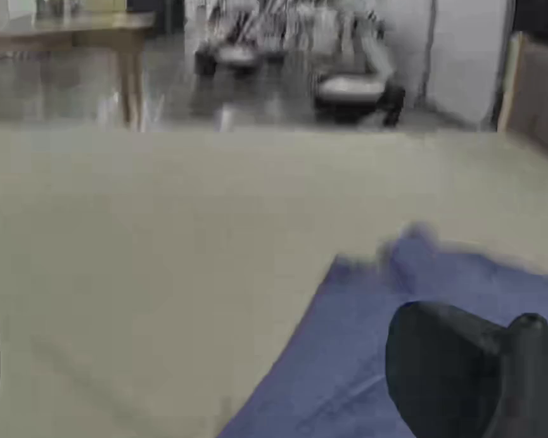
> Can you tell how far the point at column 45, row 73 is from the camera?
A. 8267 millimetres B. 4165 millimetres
B. 4165 millimetres
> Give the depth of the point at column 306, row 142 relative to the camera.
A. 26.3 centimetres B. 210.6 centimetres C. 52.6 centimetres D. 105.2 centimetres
D. 105.2 centimetres
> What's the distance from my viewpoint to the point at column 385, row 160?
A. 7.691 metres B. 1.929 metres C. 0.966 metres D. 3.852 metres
C. 0.966 metres
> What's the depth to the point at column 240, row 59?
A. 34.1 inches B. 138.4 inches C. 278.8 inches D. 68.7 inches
B. 138.4 inches
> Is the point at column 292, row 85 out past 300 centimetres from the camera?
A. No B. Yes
B. Yes
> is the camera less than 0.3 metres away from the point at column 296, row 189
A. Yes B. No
B. No
